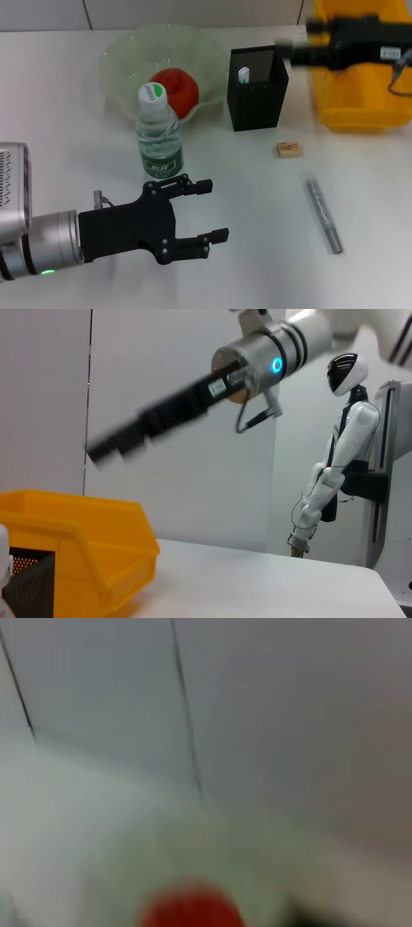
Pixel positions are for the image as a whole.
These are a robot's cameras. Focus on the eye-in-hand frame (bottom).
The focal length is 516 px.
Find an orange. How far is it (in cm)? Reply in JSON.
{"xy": [194, 916], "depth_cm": 41.2}
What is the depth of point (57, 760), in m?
0.885
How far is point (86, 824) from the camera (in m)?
0.684
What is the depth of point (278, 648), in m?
0.464
